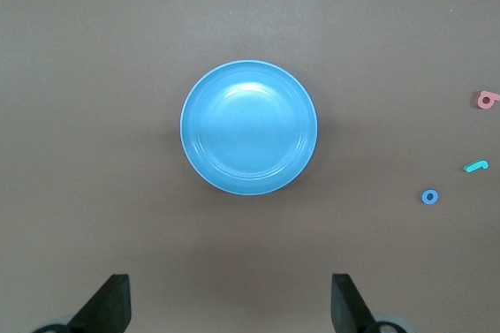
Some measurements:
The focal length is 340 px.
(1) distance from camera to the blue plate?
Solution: approx. 51.1 cm
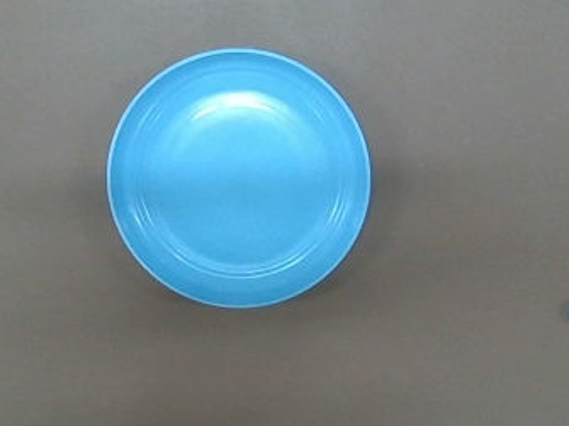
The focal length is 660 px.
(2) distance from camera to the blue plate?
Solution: approx. 51.2 cm
